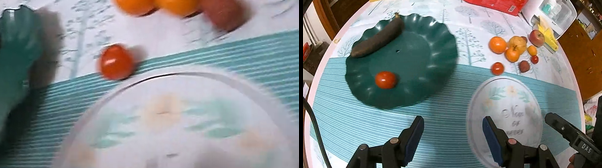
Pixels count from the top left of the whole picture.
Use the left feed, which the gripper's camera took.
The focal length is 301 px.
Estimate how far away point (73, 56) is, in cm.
28.4
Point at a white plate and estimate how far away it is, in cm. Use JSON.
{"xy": [283, 129], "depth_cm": 16.8}
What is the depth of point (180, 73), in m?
0.218
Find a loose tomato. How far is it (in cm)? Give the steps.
Pixel: (116, 61)
Edges: (103, 49), (130, 76)
Size in pixels = √((130 − 103)² + (76 − 49)²) = 38 px
Real size ≈ 3.0 cm
Depth = focal length × real size ÷ size in pixels = 301 × 3.0 ÷ 38 = 23.8 cm
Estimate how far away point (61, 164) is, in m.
0.230
